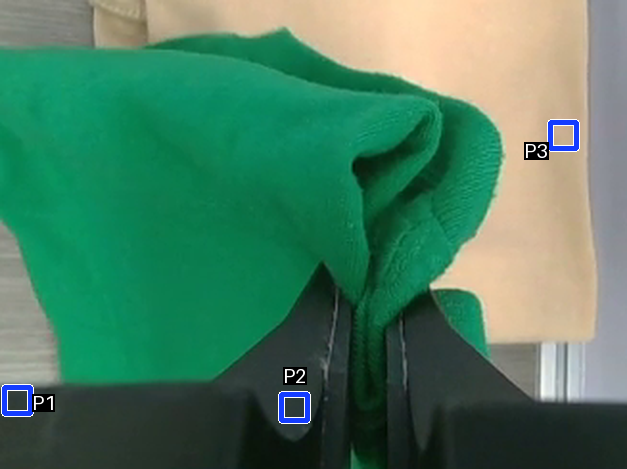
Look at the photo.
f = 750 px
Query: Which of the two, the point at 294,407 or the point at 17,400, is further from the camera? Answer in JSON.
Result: {"answer": "point at 294,407"}
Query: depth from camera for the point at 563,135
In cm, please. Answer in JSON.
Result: {"answer_cm": 39.3}
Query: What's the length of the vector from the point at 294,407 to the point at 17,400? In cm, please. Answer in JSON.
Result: {"answer_cm": 4.5}
